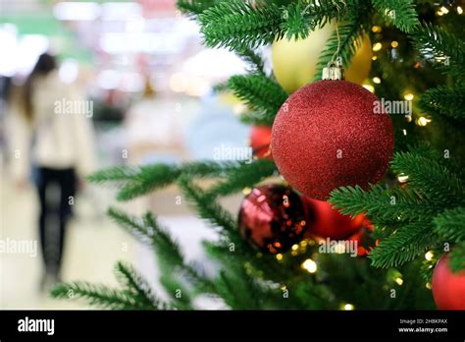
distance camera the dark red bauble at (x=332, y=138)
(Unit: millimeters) 624 millimeters
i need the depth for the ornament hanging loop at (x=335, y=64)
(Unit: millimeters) 648 millimeters
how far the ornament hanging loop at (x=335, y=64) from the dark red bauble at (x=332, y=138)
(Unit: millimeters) 53 millimeters
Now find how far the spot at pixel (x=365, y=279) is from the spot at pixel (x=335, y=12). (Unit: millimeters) 304 millimeters
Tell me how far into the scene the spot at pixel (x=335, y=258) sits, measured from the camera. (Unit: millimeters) 905 millimeters
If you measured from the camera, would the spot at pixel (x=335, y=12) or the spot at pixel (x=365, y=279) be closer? The spot at pixel (x=335, y=12)
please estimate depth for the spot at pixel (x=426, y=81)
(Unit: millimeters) 796 millimeters
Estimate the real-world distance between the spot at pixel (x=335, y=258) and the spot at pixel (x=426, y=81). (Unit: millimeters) 192 millimeters
